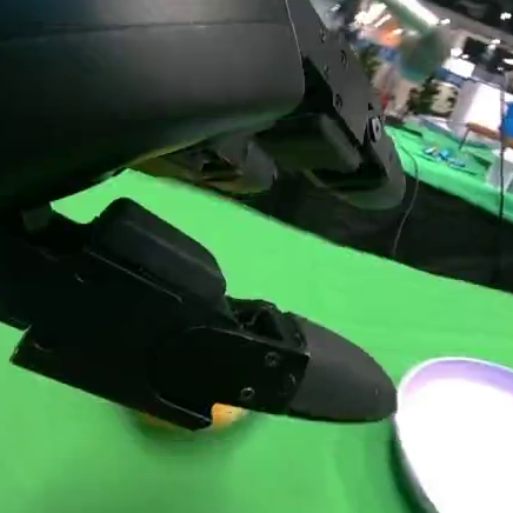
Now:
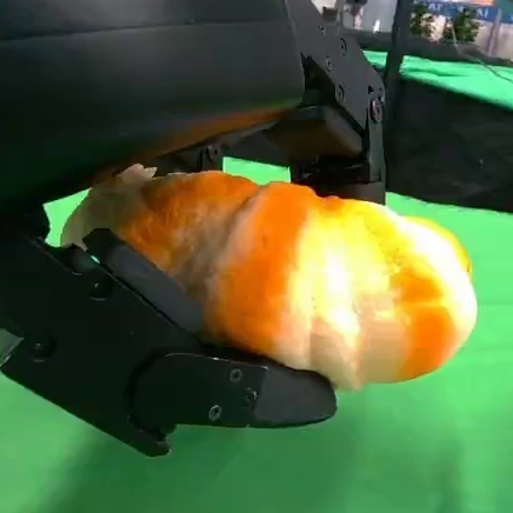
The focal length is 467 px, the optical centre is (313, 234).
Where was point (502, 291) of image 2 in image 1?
[377, 317]
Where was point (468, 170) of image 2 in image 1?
[360, 212]
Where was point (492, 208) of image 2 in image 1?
[373, 246]
